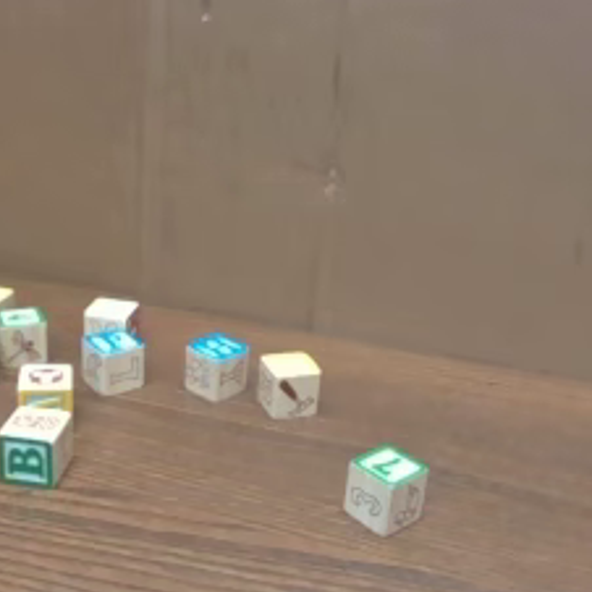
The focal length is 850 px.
- If the wrist turned the camera away from the small cube at (x=386, y=475), would it be turning right or left?
= left
- In the camera's image, would moving the wooden cube at (x=289, y=370) straight to the left head it toward the small cube at (x=386, y=475)?
= no
- To drag a selection box from the center of the wooden cube at (x=289, y=370) to the center of the small cube at (x=386, y=475) in top-origin pixel coordinates, would the y displacement be negative or positive?
= positive
